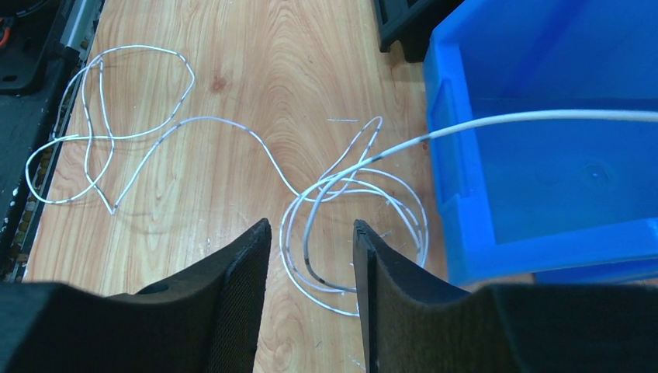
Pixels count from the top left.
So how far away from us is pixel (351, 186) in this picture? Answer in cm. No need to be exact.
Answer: 23 centimetres
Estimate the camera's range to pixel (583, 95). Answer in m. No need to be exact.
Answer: 0.24 metres
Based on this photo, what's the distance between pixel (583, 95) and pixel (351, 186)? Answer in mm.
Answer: 183 millimetres
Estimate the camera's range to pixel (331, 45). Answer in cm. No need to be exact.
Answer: 28 centimetres
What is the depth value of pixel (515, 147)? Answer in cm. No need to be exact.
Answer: 23 centimetres
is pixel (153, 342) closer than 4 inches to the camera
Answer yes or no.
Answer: yes
